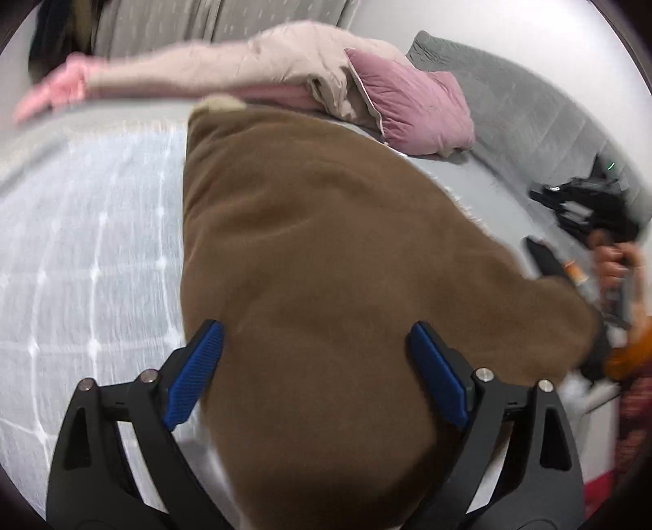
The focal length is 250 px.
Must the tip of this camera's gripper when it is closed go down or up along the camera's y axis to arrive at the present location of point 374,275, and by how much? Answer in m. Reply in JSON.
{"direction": "up", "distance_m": 0.028}

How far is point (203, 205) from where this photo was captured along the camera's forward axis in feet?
0.48

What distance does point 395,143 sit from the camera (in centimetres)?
61.5

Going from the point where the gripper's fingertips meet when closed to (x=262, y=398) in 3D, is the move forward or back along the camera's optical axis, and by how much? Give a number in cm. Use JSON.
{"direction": "back", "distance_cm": 4.2}

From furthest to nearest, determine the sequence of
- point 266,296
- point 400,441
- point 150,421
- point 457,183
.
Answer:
point 457,183 → point 266,296 → point 400,441 → point 150,421

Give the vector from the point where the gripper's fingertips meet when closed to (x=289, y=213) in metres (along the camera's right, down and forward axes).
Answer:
(-0.014, -0.061, 0.001)

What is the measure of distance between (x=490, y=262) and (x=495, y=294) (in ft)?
0.07

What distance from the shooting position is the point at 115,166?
0.24 m

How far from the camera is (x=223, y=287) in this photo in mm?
115

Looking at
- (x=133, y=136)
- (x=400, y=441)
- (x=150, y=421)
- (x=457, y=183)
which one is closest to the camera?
(x=150, y=421)

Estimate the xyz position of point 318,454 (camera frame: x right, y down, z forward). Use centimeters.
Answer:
(0.0, 7.1, 7.3)

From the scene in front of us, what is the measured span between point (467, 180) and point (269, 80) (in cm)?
69.1

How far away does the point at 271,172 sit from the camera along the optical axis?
143 millimetres

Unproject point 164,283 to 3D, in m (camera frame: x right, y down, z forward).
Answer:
(-0.120, 0.017, 0.173)

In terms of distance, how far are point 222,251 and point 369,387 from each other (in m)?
0.10

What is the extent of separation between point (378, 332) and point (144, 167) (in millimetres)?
330

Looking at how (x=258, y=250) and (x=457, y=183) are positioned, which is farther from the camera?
(x=457, y=183)

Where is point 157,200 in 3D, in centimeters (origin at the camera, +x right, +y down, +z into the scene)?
(-17.1, -6.6, 22.6)

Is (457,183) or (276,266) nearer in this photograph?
(276,266)

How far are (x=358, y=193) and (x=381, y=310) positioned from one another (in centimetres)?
7.0

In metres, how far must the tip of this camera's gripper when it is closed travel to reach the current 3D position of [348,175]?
0.09

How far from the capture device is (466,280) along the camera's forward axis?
0.13 metres

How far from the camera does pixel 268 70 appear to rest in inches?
18.81

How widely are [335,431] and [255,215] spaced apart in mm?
111

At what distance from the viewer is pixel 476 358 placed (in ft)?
0.35

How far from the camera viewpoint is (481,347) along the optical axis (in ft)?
0.36

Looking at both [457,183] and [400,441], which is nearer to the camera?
[400,441]
